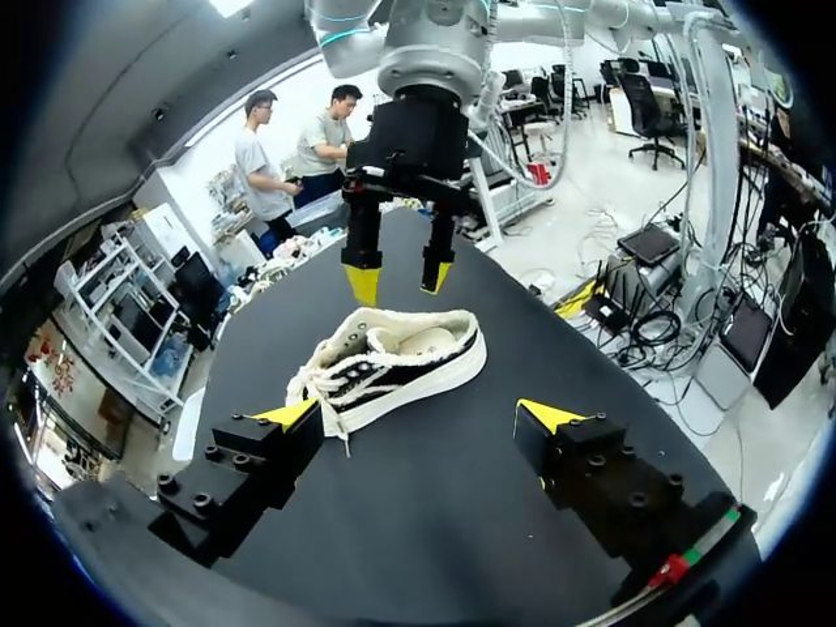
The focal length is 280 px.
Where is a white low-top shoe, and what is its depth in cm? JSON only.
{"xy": [392, 366], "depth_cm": 25.0}
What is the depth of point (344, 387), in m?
0.274
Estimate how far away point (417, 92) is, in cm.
17.6
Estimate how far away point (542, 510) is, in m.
0.171
